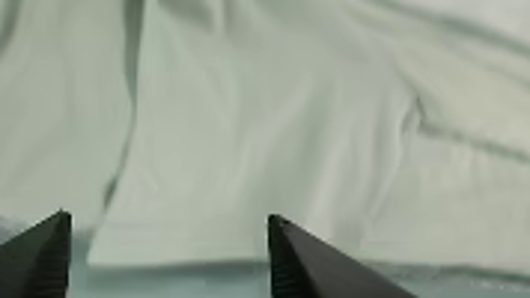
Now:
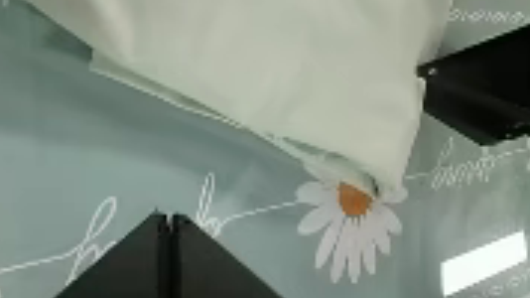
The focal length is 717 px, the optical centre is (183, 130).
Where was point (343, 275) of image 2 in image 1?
out of view
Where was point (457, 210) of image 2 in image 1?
out of view
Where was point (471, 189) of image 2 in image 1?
out of view
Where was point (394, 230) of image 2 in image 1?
out of view
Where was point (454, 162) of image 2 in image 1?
out of view
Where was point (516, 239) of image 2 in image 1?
out of view
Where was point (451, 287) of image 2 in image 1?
out of view
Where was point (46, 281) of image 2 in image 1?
out of view
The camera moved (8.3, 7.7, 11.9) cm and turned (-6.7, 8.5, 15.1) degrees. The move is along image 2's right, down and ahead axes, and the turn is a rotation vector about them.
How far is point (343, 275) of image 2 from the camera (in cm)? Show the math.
Same point in image 1: out of view, so can't triangulate
Estimated depth ≈ 45.0 cm
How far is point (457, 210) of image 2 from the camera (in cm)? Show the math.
Same point in image 1: out of view, so can't triangulate
Estimated depth ≈ 53.7 cm
